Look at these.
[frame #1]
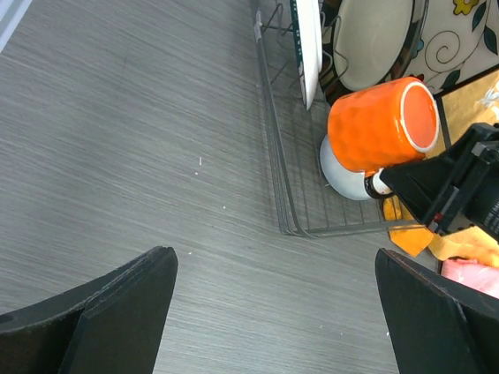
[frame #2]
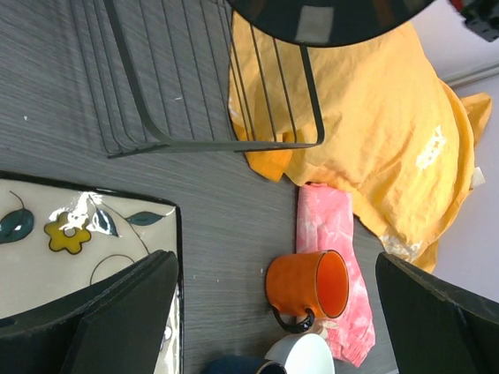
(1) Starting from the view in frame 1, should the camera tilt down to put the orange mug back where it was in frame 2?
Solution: no
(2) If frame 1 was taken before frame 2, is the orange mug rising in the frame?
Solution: no
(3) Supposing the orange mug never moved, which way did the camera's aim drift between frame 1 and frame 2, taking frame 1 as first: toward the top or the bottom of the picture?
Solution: the top
